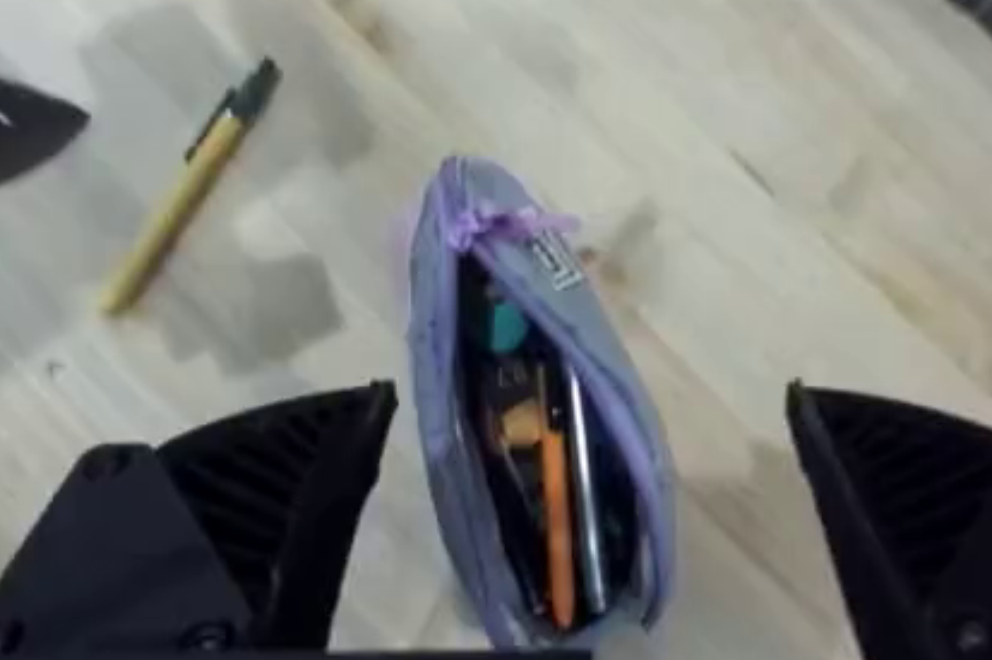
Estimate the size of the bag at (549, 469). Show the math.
Actual size ≈ 22.1 cm
Edge pixels: (476, 159), (590, 643)
Size in the image = √((590 − 476)² + (643 − 159)²) = 497 px
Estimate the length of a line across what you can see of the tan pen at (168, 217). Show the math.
Actual size ≈ 14.9 cm
Edge pixels: (108, 312), (271, 60)
Size in the image = √((271 − 108)² + (312 − 60)²) = 300 px
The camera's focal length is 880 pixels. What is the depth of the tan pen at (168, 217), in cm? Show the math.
Distance from the camera = focal length × actual size / size in the image = 880 × 14.9 / 300 = 43.7 cm
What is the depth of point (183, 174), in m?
0.44
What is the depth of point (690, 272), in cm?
43.3
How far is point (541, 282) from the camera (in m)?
0.35
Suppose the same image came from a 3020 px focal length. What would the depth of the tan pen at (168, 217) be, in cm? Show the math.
Distance from the camera = focal length × actual size / size in the image = 3020 × 14.9 / 300 = 150.0 cm
